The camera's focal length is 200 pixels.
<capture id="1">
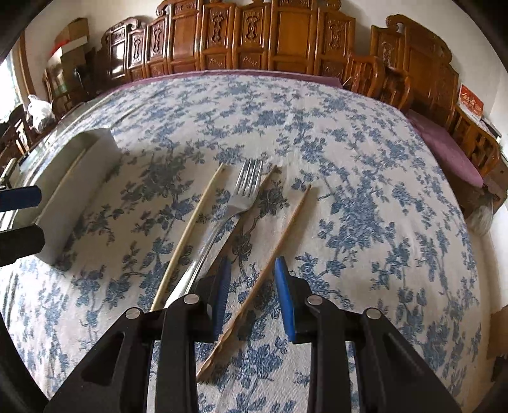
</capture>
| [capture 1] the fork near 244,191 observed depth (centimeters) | 19.8 |
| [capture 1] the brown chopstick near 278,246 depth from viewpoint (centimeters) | 16.2 |
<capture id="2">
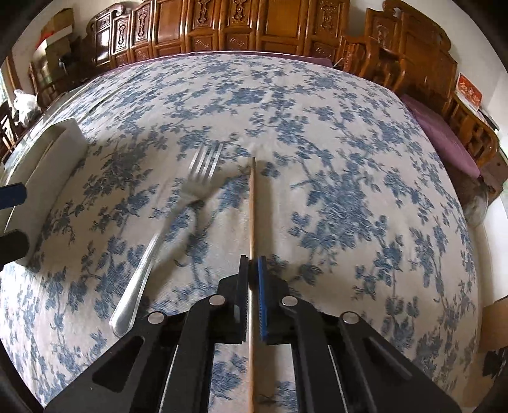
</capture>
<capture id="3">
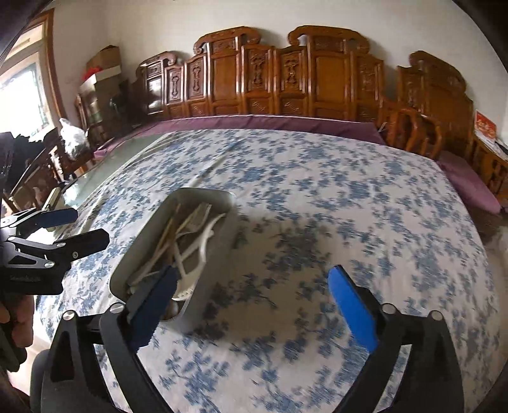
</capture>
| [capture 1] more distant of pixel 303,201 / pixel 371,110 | pixel 371,110 |
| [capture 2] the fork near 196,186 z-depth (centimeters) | 16.1 |
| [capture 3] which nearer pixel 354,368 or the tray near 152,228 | pixel 354,368 |
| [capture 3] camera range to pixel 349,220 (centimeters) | 29.9 |
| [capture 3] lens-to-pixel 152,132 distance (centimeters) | 119.6 |
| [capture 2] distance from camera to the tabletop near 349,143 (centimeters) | 20.2 |
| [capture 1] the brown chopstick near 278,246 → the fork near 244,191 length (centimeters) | 6.9 |
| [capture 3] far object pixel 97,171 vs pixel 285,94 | pixel 285,94 |
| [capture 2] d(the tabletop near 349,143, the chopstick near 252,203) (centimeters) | 14.7 |
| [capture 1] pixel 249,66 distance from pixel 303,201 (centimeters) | 113.9 |
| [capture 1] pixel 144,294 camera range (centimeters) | 13.5 |
